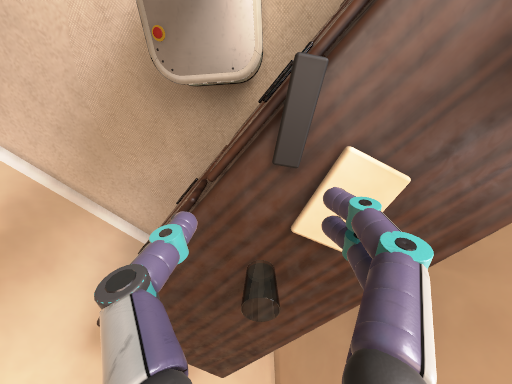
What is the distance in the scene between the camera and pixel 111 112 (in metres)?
1.062

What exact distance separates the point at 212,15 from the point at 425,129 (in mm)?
759

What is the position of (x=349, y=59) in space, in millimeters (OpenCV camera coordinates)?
(136, -193, 283)

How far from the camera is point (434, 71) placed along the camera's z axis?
28.7 cm

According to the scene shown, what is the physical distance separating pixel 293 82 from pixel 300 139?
85 millimetres

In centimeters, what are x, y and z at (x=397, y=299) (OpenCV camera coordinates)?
(3.5, 2.7, 4.8)

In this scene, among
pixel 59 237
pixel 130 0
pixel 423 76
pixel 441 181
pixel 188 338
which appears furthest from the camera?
pixel 59 237

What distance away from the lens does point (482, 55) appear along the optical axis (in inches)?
10.92

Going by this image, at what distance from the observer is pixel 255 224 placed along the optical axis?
1.377 feet

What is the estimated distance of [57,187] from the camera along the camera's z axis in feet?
4.014

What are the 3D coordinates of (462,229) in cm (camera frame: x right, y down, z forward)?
(43.7, 7.9, 41.2)

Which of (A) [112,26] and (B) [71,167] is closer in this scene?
(A) [112,26]

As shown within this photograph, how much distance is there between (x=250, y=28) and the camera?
0.692 m

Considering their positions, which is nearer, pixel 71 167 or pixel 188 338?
pixel 188 338

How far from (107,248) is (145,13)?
1.204m

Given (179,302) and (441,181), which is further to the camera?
(179,302)

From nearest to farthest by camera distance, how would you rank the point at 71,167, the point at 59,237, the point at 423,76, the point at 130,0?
the point at 423,76 → the point at 130,0 → the point at 59,237 → the point at 71,167

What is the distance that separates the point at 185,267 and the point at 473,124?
63.2cm

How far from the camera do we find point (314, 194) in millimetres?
371

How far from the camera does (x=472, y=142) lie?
0.331m

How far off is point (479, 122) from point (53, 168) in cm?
186.8

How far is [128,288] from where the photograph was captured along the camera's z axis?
68 mm

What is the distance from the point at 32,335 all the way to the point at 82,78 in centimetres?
117.0
